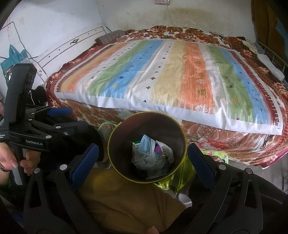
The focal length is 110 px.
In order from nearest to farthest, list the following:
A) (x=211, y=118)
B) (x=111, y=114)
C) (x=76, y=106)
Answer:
(x=211, y=118)
(x=111, y=114)
(x=76, y=106)

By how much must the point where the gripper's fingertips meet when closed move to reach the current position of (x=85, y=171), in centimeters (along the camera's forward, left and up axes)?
(-5.2, 5.1, -1.4)

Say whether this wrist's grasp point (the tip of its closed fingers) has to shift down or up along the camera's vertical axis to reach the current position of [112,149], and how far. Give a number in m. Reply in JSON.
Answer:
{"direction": "down", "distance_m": 0.083}

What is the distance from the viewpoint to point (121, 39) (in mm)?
1100

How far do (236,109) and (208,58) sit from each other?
0.416m

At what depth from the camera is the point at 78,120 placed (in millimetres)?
876

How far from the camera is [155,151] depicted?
0.474 metres

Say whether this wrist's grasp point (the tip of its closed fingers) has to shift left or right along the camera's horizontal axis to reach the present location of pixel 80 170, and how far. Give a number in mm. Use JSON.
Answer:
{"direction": "left", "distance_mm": 51}

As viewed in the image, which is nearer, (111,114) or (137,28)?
(111,114)

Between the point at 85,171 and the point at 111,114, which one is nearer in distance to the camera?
the point at 85,171

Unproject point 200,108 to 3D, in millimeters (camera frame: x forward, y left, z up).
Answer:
(320, -185, 16)

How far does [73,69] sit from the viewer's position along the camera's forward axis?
0.737 meters

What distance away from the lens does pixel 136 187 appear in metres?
0.311

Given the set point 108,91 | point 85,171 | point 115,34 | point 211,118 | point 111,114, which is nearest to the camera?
point 85,171

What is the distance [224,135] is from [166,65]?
0.410 m

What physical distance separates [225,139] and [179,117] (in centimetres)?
20.1

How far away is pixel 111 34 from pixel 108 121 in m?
1.226

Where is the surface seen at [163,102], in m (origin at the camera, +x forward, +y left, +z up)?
(0.363, -0.067, 0.037)

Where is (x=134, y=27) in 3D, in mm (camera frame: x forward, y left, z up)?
(1185, 116, 1187)

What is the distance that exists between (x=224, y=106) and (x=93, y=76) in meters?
0.623

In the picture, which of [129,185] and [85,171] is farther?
[129,185]

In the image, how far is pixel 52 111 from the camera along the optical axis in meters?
0.174

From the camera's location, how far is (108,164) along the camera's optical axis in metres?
0.545

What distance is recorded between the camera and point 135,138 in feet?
1.588

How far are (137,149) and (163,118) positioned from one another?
18.7cm

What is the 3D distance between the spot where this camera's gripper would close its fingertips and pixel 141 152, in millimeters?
347

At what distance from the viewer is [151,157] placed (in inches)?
16.91
